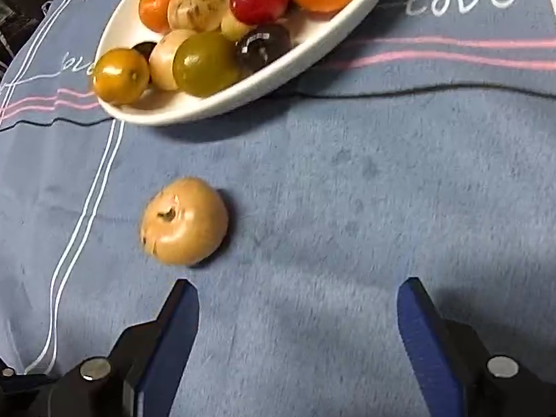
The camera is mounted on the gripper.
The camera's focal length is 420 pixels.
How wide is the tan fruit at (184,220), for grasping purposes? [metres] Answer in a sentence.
The breadth of the tan fruit at (184,220) is about 0.046 metres.

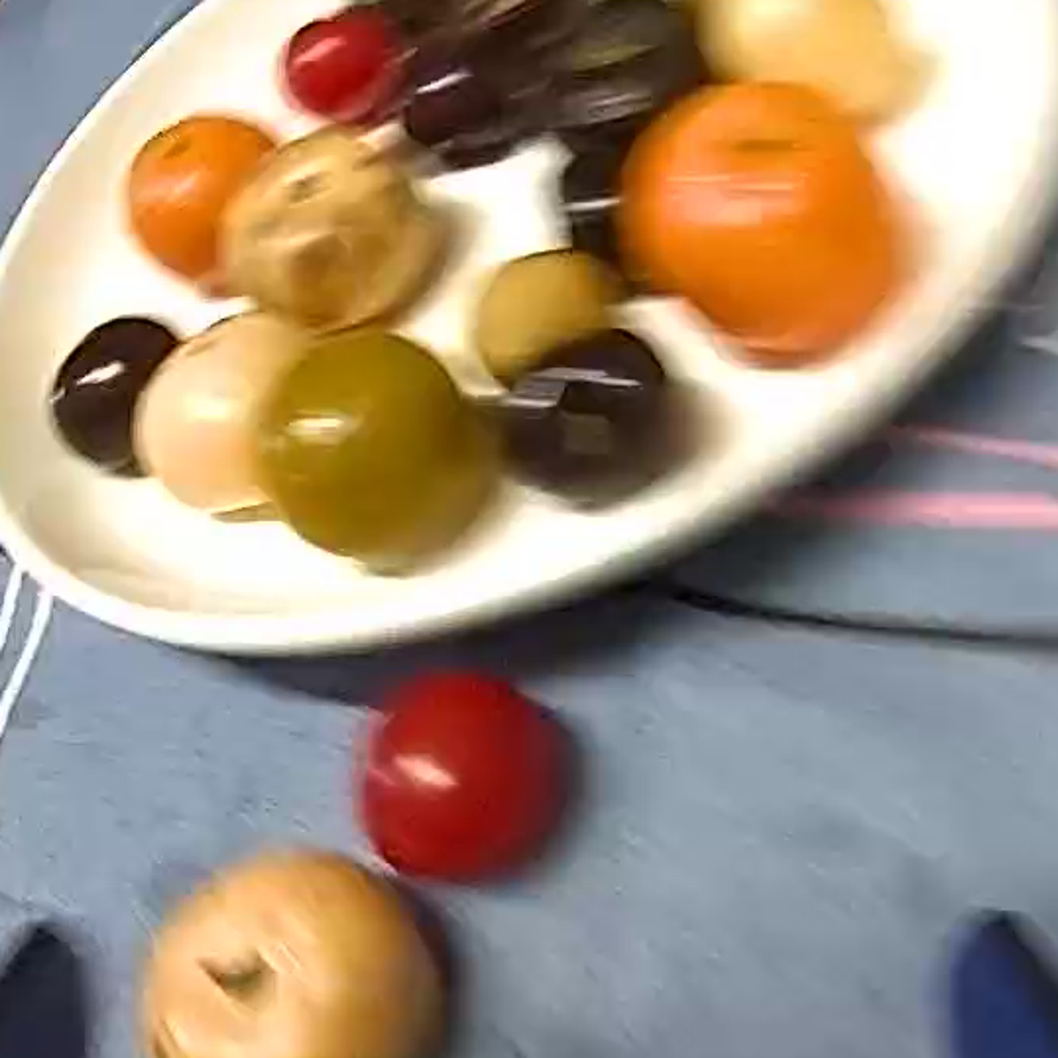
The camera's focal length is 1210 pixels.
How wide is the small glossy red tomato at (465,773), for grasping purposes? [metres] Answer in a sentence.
The breadth of the small glossy red tomato at (465,773) is about 0.033 metres.

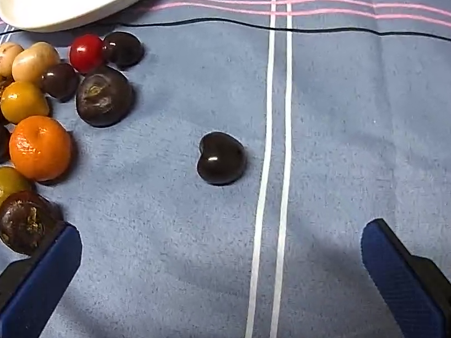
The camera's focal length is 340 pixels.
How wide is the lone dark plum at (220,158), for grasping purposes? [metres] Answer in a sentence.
The breadth of the lone dark plum at (220,158) is about 0.029 metres.

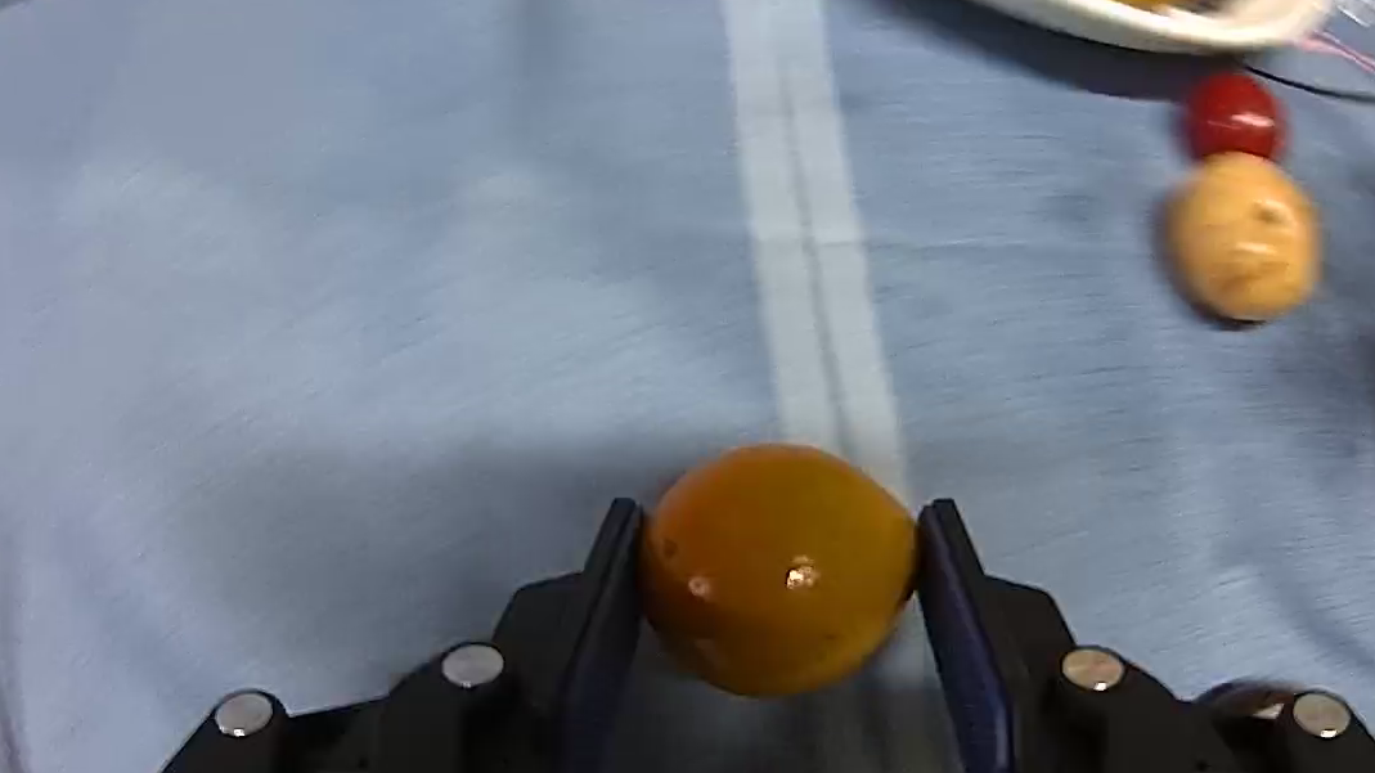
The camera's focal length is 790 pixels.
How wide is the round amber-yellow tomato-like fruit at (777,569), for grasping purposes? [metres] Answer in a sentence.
The breadth of the round amber-yellow tomato-like fruit at (777,569) is about 0.038 metres.

